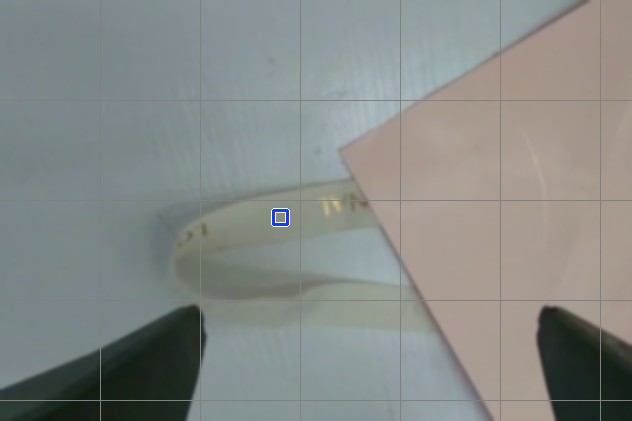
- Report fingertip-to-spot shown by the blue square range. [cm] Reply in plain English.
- Around 14.0 cm, I'd say.
